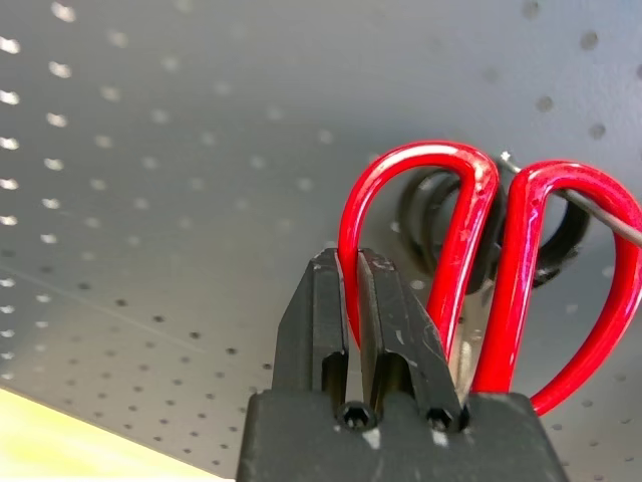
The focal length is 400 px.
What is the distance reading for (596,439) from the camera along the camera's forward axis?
9.17 inches

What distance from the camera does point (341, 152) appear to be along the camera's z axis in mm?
173

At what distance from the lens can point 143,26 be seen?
0.526 ft

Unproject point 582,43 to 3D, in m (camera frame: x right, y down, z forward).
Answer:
(0.095, -0.072, 0.143)

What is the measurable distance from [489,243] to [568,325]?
0.103 metres

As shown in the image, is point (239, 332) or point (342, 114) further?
point (239, 332)

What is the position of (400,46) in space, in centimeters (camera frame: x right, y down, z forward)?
(3.1, -7.5, 15.1)

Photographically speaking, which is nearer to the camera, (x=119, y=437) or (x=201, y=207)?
(x=201, y=207)

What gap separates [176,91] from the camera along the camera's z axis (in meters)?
0.171

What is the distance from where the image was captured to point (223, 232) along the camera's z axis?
200 mm

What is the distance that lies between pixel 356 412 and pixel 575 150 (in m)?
0.152

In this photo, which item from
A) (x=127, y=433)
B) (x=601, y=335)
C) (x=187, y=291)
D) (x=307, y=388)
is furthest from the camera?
(x=127, y=433)

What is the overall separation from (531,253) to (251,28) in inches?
5.14

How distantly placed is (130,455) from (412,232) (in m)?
0.275

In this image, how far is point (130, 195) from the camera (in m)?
0.197

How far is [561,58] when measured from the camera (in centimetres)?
14.6

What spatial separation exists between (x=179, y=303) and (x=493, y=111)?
0.609ft

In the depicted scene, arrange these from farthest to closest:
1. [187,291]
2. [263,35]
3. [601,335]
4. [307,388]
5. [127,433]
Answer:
[127,433] > [187,291] > [263,35] > [601,335] > [307,388]

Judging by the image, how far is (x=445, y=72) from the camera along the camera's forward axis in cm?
15.3

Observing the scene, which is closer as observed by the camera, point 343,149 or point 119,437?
point 343,149

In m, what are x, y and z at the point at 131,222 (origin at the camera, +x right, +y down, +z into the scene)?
(-0.097, -0.010, 0.204)

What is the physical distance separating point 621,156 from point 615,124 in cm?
1.4

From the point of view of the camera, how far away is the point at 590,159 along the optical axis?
0.526 ft
